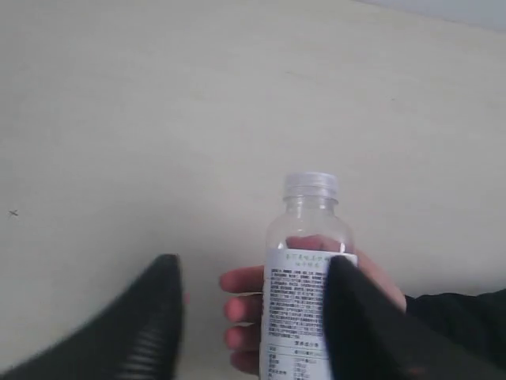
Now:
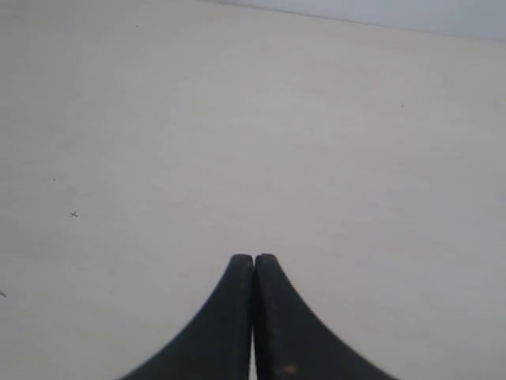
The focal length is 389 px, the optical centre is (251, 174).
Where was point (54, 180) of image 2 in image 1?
out of view
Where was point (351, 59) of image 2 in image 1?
[337, 41]
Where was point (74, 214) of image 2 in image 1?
[15, 212]
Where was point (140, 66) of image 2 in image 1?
[95, 37]
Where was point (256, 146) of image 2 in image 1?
[229, 138]
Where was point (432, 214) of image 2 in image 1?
[416, 221]
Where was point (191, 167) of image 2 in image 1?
[154, 161]
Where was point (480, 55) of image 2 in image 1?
[475, 43]
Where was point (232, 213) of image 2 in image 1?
[200, 216]
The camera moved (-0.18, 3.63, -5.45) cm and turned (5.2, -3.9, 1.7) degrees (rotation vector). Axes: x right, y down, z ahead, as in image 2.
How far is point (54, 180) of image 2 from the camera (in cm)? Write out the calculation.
Match in image 1: out of view, so can't triangulate
Depth by eye ≈ 49.0 cm
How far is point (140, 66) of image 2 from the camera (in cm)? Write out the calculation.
Match in image 1: (95, 37)
Lens distortion: small
With the camera's turn undone = (95, 37) rotated by (-5.2, 3.9, -1.7) degrees = (125, 82)
Disparity in y = 82 − 66 = 16 px
Pixels from centre = 82 − 174 = -92 px
Depth = (focal length × move down − pixels from centre × move ahead) ÷ disparity = (389 × 3.63 − (-92) × (-5.45)) ÷ 16 = (1412.07 − 501.4) ÷ 16 = 910.67 ÷ 16 = 56.9 cm
